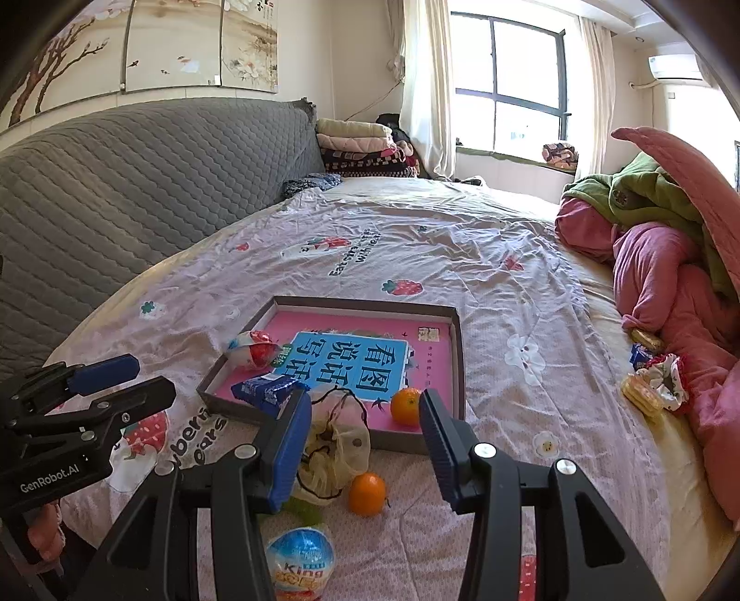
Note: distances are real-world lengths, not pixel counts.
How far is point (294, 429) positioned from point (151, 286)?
2.336ft

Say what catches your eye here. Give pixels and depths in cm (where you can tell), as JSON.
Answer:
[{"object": "yellow mesh pouch", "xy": [340, 451]}, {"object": "blue snack packet", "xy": [266, 391], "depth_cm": 27.6}, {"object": "blue toy egg", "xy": [301, 555], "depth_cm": 13.9}, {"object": "shallow grey tray", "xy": [456, 323], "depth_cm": 39.7}, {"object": "grey padded headboard", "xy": [115, 184]}]

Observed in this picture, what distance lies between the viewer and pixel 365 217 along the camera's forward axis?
33.73 inches

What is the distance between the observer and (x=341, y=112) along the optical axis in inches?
88.99

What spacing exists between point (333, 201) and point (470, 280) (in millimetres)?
723

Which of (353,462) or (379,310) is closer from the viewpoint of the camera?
(353,462)

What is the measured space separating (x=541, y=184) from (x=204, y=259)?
2968 millimetres

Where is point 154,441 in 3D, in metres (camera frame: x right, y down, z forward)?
(-0.251, 0.139, 0.243)

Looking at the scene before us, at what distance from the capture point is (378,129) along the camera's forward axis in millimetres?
1602

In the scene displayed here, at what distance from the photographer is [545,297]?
484mm

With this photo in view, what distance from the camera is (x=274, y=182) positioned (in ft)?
4.088

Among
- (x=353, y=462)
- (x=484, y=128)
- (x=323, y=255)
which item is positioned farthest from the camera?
(x=484, y=128)

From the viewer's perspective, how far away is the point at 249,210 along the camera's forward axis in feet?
3.631

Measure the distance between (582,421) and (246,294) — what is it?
23.25 inches

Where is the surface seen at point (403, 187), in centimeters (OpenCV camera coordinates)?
(18.6, -70.5, 134.9)

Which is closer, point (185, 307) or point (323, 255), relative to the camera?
point (185, 307)

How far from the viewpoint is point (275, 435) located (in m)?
0.085

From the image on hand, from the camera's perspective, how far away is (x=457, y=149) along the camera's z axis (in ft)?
7.602
